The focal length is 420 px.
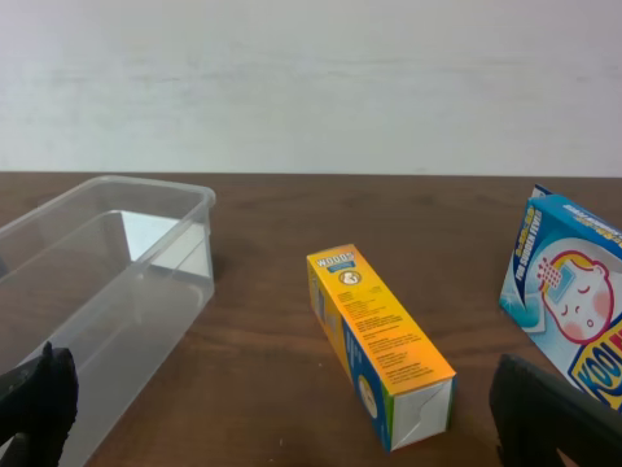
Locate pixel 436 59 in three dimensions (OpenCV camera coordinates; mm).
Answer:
(151, -213, 521)

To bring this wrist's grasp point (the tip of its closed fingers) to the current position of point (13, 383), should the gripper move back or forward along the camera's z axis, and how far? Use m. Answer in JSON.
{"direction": "back", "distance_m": 0.023}

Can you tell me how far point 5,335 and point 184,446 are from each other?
168 millimetres

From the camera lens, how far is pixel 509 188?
0.567 m

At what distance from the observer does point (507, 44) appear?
509 millimetres

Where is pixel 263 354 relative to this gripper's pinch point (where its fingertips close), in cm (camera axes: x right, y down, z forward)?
(-3.0, 5.9, 22.9)

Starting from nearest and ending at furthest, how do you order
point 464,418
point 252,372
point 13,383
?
point 13,383 → point 464,418 → point 252,372

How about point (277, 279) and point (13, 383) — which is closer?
point (13, 383)

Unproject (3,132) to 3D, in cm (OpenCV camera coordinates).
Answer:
(-47.8, -15.6, 61.5)

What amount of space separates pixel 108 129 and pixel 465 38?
497 mm

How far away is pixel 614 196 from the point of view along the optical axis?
0.544m

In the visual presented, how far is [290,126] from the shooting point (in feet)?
1.897

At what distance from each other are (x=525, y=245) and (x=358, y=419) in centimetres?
18.2

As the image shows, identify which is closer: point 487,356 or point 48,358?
point 48,358

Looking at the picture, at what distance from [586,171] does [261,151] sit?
0.443m

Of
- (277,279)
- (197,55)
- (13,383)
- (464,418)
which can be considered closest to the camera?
(13,383)

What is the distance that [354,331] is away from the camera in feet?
0.875

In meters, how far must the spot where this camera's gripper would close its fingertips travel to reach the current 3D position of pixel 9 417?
0.052

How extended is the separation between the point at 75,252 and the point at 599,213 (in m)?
0.563

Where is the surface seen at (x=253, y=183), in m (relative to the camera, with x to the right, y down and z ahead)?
(-0.083, -0.071, 0.593)

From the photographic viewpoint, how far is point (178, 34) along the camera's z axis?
524 millimetres

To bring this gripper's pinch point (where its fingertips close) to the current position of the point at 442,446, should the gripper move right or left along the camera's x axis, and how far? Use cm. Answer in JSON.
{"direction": "right", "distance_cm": 8.6}

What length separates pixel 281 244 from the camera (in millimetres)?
459

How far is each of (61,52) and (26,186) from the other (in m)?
0.203

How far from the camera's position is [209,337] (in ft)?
1.111

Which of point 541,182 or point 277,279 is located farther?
point 541,182

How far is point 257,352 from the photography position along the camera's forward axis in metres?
0.325
